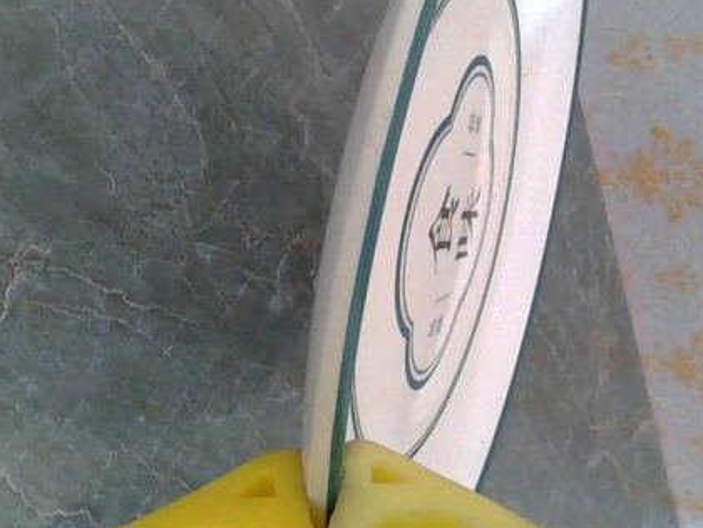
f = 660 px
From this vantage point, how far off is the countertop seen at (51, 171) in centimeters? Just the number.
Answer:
16.2
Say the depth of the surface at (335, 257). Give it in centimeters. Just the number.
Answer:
7.5
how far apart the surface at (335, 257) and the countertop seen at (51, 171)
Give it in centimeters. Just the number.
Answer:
11.6
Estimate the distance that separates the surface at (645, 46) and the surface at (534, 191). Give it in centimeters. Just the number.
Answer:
17.6
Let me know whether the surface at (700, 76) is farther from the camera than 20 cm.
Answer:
yes
